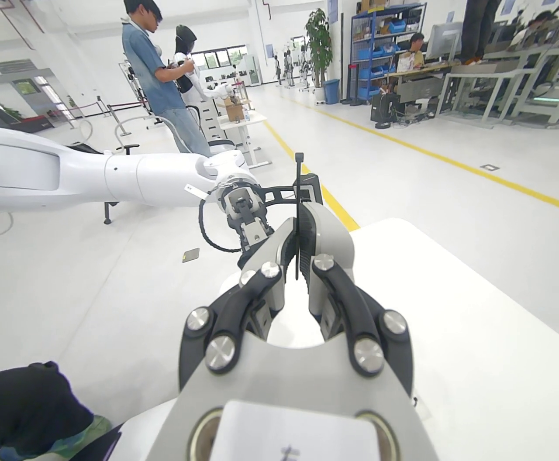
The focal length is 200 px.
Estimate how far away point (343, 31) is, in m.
3.851
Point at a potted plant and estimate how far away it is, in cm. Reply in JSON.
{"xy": [317, 26], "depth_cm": 421.5}
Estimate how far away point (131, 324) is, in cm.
118.0
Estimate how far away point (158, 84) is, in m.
1.715
